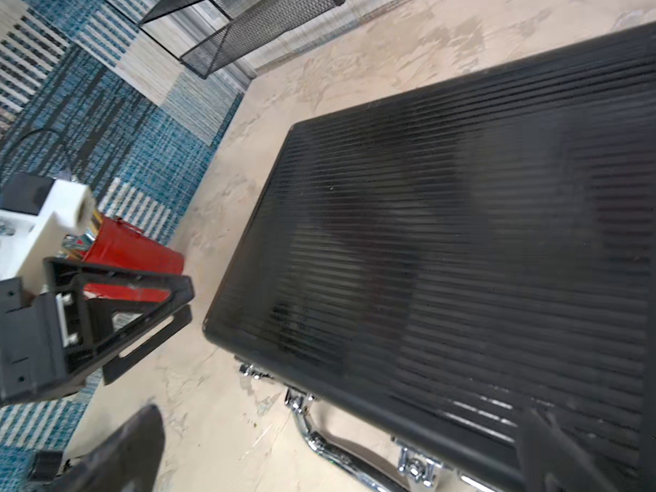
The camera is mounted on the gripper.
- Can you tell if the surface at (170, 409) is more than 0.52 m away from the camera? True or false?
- false
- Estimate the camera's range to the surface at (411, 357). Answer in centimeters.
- I'd say 18.1 cm.
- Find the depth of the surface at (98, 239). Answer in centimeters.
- I'd say 46.6 cm.
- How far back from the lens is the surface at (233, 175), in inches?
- Maybe 22.2 in.
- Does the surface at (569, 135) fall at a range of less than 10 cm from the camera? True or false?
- false
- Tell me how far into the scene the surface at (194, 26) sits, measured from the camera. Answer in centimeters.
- That's 67.6 cm.
